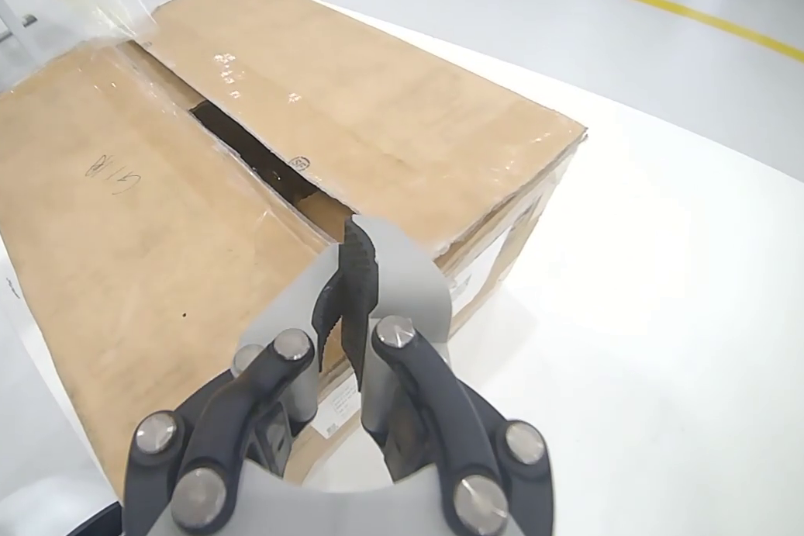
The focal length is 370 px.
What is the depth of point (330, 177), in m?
0.167
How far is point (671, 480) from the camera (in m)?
0.226
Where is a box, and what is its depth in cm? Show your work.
Position in the image: (160, 182)
Edge pixels: (27, 302), (485, 80)
Apparent span = sqrt((485 - 27)^2 + (302 - 80)^2) = 509 px
Actual span ≈ 24.4 cm
Distance = focal length * actual span / apparent span = 370 * 24.4 / 509 = 17.7 cm
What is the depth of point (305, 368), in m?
0.083
